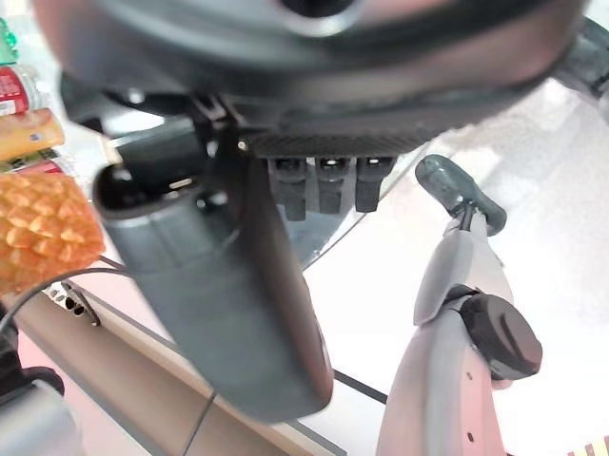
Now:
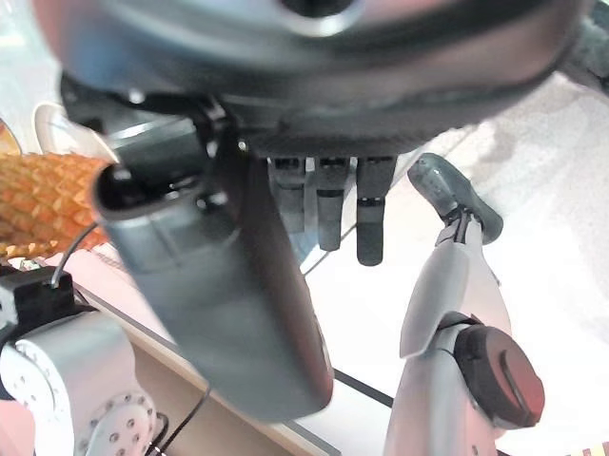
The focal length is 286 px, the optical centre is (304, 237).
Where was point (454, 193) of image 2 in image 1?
[459, 188]
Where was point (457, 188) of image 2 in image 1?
[462, 184]
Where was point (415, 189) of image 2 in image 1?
[422, 189]
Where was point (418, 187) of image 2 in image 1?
[425, 186]
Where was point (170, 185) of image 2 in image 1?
on the gripper
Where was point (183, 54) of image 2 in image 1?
on the gripper
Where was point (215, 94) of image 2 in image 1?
on the gripper
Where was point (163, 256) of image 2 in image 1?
on the gripper
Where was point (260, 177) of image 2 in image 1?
on the gripper
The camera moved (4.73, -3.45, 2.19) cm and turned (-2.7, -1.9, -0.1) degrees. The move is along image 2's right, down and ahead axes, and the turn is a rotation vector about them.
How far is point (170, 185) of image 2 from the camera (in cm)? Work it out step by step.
Same point in image 1: it moves with the camera, so can't triangulate
Depth ≈ 5.4 cm
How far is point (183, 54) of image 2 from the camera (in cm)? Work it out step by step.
Same point in image 1: it moves with the camera, so can't triangulate
Depth ≈ 3.9 cm
